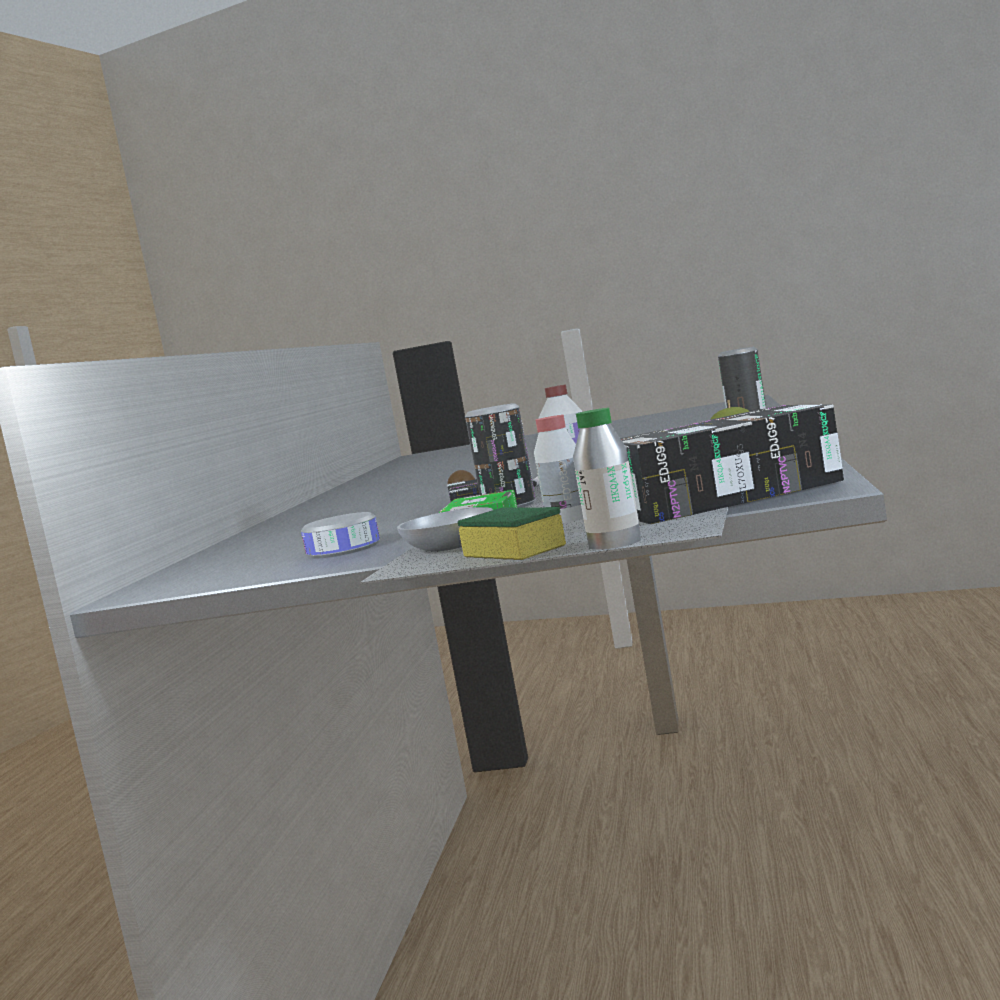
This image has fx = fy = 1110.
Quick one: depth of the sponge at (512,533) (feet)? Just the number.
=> 3.2
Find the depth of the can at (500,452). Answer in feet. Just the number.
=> 4.3
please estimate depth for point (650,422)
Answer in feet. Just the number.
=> 7.2
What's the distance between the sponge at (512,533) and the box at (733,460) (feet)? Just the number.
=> 0.8
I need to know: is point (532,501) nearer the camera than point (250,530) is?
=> yes
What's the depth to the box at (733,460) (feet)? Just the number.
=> 3.5
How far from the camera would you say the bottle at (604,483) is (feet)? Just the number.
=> 3.1
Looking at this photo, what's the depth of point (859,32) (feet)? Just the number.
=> 11.2
